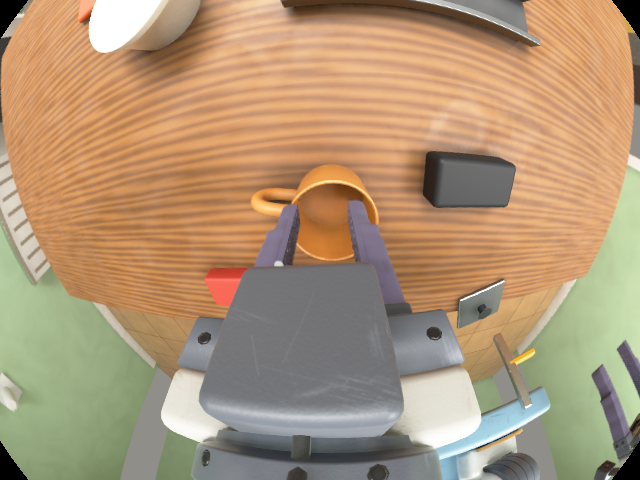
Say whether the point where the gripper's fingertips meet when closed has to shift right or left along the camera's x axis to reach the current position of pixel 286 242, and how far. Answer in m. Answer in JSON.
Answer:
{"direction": "left", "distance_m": 0.021}

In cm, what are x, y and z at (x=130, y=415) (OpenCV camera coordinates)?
(-241.0, 223.2, 153.2)

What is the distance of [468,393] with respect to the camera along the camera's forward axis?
0.037 metres

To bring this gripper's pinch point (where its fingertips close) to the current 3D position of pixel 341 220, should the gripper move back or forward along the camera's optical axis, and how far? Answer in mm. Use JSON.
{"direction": "forward", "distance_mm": 64}

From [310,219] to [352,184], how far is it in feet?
0.274

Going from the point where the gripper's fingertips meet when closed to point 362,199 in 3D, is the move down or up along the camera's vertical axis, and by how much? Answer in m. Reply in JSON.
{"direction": "up", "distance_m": 0.019}

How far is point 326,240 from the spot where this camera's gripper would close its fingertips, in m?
0.049

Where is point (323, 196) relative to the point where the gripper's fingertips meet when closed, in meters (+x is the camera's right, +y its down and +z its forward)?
(0.001, -0.022, 0.050)

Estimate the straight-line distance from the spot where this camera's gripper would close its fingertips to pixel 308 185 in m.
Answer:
0.023

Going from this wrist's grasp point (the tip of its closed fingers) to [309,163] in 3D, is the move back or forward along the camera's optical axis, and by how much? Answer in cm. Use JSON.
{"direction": "forward", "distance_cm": 3.9}

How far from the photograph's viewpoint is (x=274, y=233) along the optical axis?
12.9 centimetres

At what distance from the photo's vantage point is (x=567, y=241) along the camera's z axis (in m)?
0.240

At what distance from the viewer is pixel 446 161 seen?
166 mm

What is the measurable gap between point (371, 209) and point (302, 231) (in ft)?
0.208

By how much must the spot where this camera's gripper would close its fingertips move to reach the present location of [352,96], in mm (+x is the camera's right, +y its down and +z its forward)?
(26, -105, 3)

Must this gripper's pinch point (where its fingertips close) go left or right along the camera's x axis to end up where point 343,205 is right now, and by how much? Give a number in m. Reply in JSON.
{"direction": "right", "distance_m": 0.021}

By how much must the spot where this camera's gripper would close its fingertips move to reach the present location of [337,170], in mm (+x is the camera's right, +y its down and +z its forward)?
(12, -37, 13)

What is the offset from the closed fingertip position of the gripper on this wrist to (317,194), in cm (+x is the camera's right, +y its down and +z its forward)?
(-0.5, -2.4, 4.9)

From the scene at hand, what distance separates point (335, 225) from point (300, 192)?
83mm

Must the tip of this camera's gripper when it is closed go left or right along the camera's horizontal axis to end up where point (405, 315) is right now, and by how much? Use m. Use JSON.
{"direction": "right", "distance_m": 0.023}
